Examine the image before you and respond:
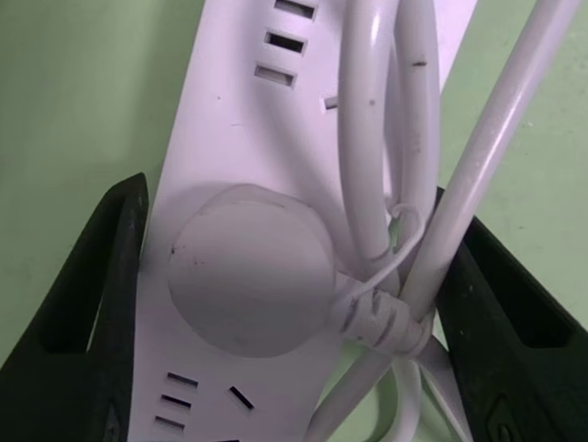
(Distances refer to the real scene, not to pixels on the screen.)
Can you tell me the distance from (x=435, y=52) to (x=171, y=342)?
3.38 inches

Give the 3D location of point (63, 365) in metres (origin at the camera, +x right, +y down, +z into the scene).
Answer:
(-0.036, 0.022, 0.076)

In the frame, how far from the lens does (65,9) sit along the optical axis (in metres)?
0.122

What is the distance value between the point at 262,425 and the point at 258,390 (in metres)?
0.010

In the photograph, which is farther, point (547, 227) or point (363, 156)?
point (547, 227)

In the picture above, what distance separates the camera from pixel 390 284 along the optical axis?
108 millimetres

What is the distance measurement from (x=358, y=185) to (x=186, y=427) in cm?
7.8

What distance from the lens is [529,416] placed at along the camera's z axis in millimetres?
81

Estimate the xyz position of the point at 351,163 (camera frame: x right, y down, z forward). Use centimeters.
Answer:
(1.0, -1.0, 9.3)

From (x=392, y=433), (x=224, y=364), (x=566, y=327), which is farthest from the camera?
(x=392, y=433)

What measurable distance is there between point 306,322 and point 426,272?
0.026 meters

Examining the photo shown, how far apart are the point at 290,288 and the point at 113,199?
1.80 inches

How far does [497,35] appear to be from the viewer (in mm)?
128

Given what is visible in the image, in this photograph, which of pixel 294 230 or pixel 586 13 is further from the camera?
pixel 586 13

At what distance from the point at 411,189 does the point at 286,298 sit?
0.107ft

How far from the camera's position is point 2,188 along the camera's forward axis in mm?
136

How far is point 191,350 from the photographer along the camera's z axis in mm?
122

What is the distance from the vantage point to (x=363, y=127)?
0.295ft

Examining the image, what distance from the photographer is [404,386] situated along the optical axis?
145 millimetres

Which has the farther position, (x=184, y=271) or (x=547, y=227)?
(x=547, y=227)

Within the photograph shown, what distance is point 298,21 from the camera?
0.103m

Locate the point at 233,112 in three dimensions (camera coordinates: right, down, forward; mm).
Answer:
(-13, -23, 107)

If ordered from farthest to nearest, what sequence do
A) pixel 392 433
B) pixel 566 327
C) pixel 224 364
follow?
pixel 392 433 > pixel 224 364 > pixel 566 327
